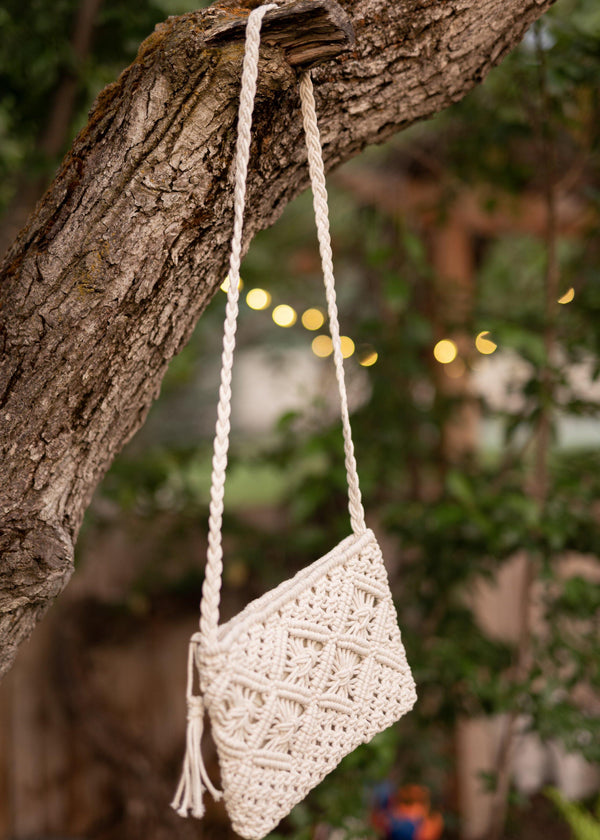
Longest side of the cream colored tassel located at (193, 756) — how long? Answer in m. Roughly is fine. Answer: 0.17 metres
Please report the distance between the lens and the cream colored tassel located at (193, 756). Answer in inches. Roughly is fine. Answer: 35 inches
